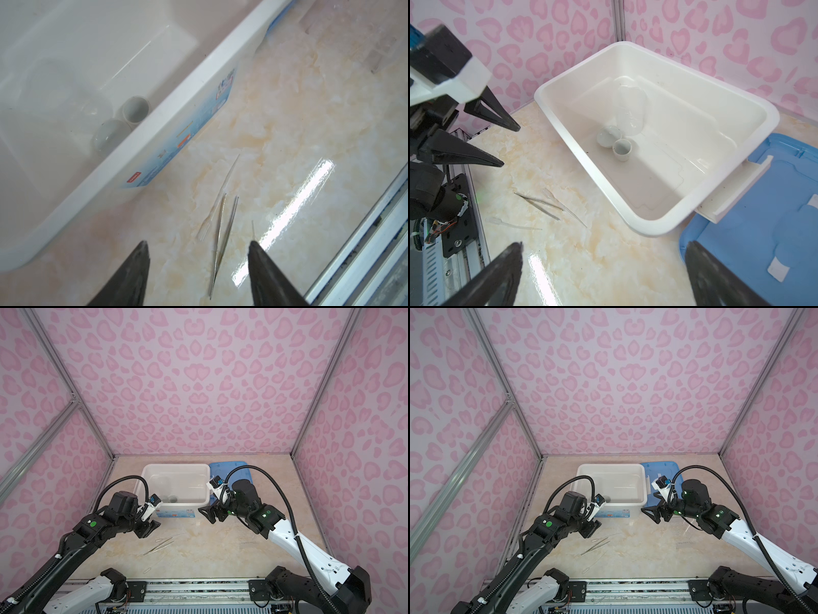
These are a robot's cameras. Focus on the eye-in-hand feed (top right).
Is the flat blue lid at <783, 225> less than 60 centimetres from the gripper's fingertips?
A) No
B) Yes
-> B
